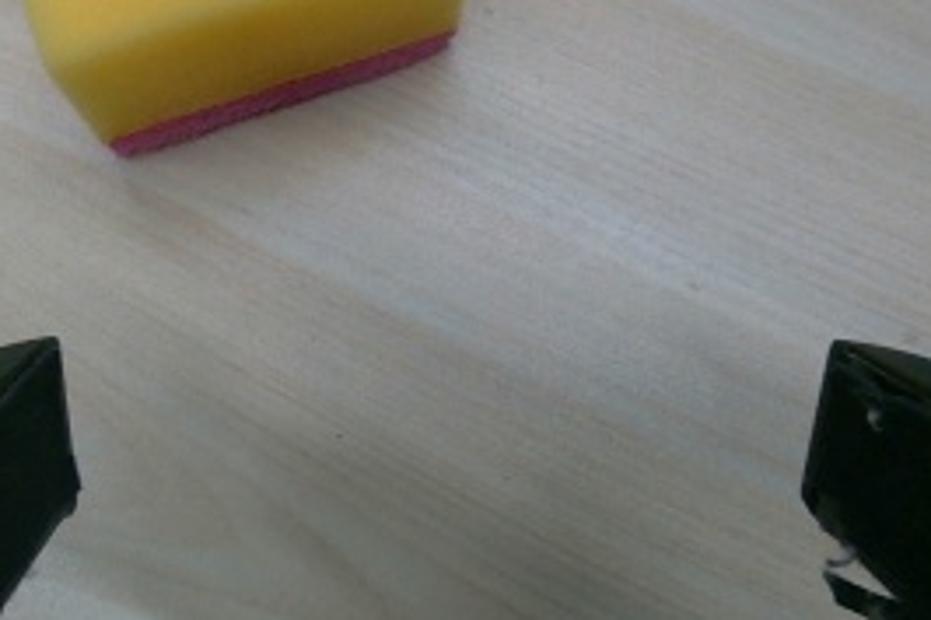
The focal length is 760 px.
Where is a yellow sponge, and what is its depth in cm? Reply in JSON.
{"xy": [239, 1], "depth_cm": 11.3}
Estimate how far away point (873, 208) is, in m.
0.139
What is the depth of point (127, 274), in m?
0.137
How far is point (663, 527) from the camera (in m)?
0.126
